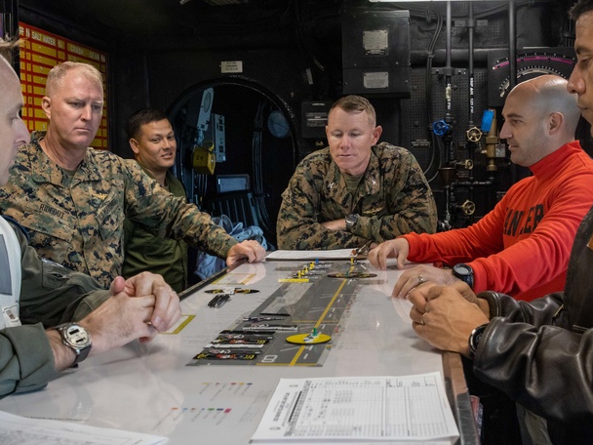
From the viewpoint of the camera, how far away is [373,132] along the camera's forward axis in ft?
13.5

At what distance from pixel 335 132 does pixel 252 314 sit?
2.03 meters

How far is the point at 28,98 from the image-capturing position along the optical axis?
506 centimetres

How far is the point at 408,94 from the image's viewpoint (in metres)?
6.05

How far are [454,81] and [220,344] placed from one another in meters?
4.93

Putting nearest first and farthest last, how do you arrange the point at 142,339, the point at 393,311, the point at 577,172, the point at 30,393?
the point at 30,393
the point at 142,339
the point at 393,311
the point at 577,172

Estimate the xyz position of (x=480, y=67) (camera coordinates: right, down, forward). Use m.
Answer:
(1.56, -1.31, 6.29)

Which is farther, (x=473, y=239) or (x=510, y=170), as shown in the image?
(x=510, y=170)

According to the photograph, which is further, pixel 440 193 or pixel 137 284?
pixel 440 193

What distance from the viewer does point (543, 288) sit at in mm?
2708

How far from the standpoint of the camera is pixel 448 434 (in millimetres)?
1166

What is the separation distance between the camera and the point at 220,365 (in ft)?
5.48

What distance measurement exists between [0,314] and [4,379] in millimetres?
452

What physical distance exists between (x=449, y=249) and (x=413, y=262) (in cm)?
17

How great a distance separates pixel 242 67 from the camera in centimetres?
669

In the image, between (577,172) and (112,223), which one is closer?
(577,172)

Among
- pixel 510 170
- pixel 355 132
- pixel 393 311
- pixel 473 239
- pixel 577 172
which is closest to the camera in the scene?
pixel 393 311

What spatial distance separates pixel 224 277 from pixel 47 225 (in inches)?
32.1

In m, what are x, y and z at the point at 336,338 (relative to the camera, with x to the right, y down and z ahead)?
(0.10, 0.30, 1.90)

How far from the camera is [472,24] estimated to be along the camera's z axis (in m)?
6.19

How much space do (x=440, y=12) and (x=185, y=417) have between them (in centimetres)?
555

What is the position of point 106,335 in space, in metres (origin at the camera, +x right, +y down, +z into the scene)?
(-0.43, 0.26, 1.68)

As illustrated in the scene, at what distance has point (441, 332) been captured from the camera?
164cm
